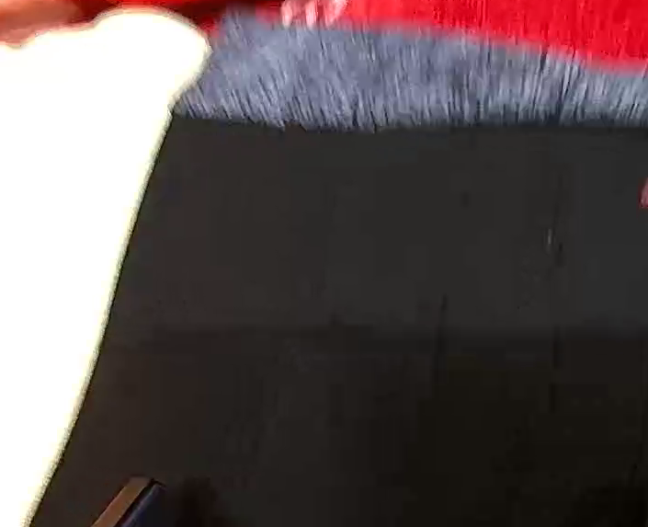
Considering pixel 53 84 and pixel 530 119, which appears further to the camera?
pixel 53 84

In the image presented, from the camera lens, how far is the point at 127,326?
0.183 m

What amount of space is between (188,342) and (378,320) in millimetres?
61

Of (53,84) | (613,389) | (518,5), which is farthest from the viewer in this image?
(53,84)

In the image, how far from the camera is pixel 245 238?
0.179 meters

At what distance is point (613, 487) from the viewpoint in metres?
0.119

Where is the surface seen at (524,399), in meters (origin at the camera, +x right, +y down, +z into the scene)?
(0.051, 0.035, 0.136)

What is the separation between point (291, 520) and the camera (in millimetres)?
141

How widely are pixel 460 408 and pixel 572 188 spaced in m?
0.071

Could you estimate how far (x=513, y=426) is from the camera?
134 mm

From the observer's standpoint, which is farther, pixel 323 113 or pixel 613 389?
pixel 323 113

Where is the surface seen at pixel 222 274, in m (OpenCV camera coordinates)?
(-0.032, 0.003, 0.177)

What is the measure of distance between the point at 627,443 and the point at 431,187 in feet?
0.300

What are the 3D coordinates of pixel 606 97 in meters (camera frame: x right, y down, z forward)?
(0.085, -0.053, 0.154)

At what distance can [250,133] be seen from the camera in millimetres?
193

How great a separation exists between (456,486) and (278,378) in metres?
0.058

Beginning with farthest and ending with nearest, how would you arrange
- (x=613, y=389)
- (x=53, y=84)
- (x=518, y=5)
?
(x=53, y=84), (x=518, y=5), (x=613, y=389)

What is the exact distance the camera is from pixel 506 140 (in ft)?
0.529

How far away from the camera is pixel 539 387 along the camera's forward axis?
0.447 ft

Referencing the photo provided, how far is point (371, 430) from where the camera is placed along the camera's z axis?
0.145 meters

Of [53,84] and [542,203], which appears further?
[53,84]

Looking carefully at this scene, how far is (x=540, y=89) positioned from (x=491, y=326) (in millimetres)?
77
